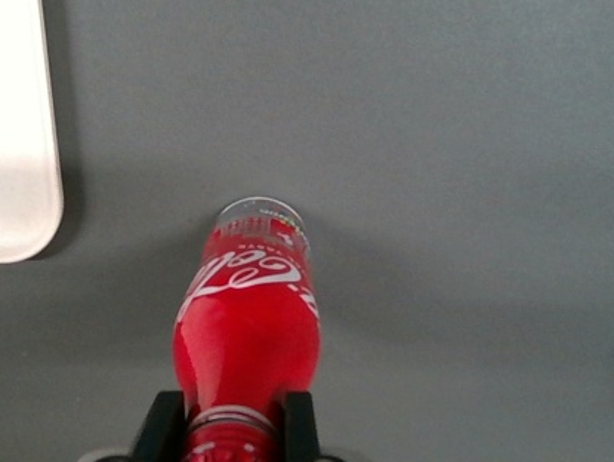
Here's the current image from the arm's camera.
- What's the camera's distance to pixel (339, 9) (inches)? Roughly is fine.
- roughly 10 inches
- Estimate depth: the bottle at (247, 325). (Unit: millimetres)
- roughly 165 millimetres
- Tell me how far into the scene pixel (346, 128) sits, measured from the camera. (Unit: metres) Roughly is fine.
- roughly 0.28 metres
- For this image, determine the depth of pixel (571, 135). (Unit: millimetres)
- roughly 286 millimetres
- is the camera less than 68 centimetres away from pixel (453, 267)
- yes
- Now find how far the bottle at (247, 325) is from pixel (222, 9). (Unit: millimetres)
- roughly 160 millimetres
